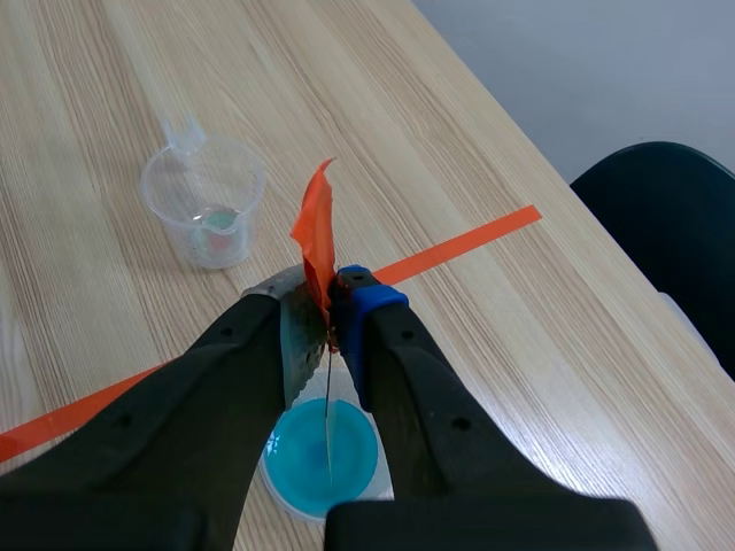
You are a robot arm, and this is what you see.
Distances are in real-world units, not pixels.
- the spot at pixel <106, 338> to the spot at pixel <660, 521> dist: 49.5 centimeters
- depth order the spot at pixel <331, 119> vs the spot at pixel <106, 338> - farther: the spot at pixel <331, 119>
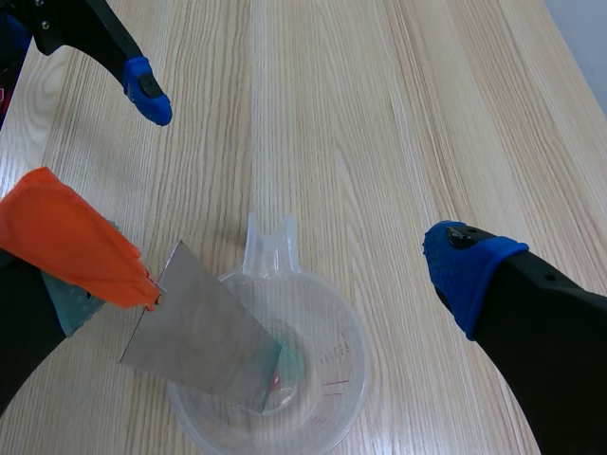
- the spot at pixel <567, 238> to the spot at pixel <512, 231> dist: 5.5 centimeters
